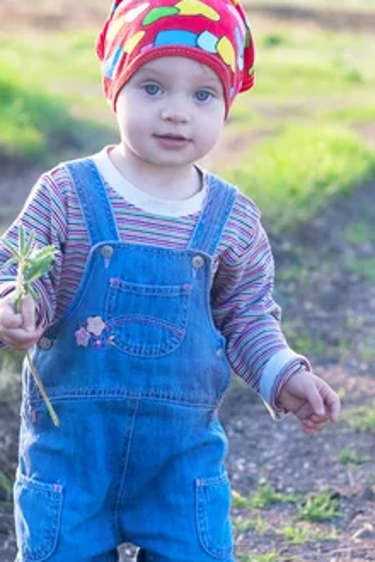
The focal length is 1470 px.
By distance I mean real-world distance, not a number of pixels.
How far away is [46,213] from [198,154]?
31 centimetres

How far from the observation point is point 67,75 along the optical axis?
1681cm

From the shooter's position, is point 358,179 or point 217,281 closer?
point 217,281

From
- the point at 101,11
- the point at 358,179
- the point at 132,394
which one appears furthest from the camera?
the point at 101,11

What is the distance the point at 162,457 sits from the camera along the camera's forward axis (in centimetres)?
279

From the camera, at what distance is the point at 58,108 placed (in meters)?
11.7

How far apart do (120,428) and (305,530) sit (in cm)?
124

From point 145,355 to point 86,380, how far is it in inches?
4.8

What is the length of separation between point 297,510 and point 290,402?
1.32 metres

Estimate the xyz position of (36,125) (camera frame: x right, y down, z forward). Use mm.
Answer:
(-1155, -1195, 11195)

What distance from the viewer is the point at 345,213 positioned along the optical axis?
8160 mm

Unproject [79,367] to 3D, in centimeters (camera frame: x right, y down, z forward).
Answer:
(-20, 16, 275)

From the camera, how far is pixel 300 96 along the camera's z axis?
16397mm

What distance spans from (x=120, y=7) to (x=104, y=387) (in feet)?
2.45

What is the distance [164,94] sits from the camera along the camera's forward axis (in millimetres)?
2780

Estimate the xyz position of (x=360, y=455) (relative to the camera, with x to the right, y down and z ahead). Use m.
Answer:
(0.52, 0.53, 4.49)

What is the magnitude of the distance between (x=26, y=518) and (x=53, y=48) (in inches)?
680

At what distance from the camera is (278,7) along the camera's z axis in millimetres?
28031

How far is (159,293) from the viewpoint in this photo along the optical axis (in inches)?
108

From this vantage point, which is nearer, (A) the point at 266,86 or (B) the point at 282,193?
(B) the point at 282,193

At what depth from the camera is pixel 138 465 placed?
9.13 ft

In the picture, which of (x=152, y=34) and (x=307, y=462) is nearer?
(x=152, y=34)

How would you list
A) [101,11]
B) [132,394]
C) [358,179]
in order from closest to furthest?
1. [132,394]
2. [358,179]
3. [101,11]
